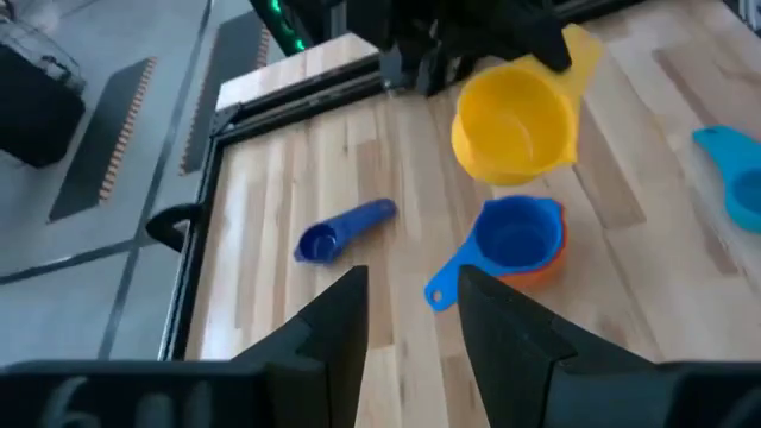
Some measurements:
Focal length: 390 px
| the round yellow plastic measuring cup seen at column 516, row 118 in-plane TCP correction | 7.4 cm to the right and 3.1 cm up. |
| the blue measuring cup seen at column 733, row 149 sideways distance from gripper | 31.4 cm to the right. |
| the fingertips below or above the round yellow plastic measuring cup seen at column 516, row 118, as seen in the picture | Below. |
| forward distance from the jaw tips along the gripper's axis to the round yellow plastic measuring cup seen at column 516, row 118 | 15.4 cm. |
